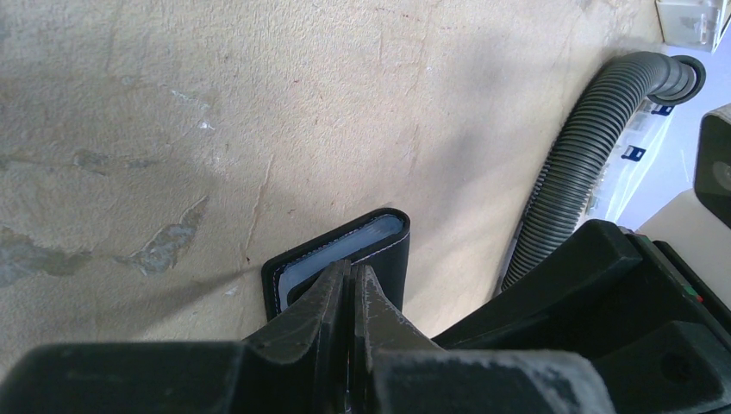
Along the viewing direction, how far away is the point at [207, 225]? 12.3 centimetres
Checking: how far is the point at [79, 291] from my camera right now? 10.2 centimetres
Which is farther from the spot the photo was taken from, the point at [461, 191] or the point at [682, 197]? the point at [461, 191]
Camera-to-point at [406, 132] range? 18.2 centimetres
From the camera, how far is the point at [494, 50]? 21.0 centimetres
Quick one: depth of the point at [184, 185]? 11.2 centimetres
